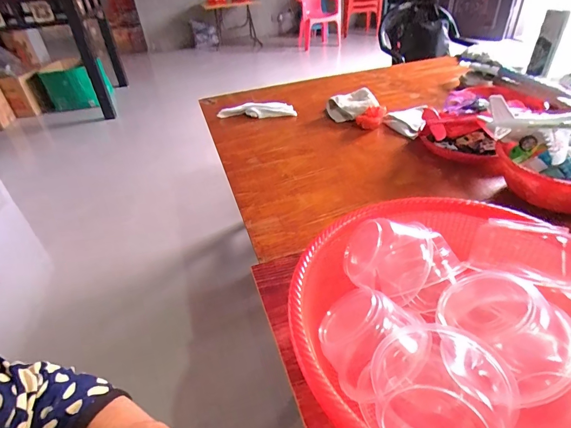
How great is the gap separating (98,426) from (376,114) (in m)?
0.904

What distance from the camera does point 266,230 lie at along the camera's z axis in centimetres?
65.8

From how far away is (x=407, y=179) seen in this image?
2.518 feet

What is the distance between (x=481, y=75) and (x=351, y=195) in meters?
0.819

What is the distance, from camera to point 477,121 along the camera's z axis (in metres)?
0.777

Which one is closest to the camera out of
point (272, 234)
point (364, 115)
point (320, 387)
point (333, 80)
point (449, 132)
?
point (320, 387)

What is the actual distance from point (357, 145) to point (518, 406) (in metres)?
0.714

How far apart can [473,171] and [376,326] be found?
548 millimetres

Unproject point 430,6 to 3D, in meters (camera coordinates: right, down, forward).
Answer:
(0.743, -1.064, 1.789)

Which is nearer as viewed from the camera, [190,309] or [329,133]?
[329,133]

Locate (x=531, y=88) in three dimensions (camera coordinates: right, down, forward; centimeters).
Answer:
(72.6, -37.0, 103.3)

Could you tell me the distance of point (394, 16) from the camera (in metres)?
1.834

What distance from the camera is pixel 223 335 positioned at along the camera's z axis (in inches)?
44.38

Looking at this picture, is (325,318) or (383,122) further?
(383,122)

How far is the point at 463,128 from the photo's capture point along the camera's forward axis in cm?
79.1

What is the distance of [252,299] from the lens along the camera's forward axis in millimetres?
1166

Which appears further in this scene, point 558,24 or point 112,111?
point 112,111

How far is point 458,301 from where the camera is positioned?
397 mm

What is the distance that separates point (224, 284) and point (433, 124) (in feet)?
2.728

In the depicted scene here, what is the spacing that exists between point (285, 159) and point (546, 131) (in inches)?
21.20

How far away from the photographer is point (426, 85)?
4.350 feet

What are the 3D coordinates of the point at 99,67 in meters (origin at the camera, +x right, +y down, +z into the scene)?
(-1.293, -1.018, 2.434)

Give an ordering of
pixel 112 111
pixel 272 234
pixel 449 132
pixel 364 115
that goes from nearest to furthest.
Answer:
1. pixel 272 234
2. pixel 449 132
3. pixel 364 115
4. pixel 112 111
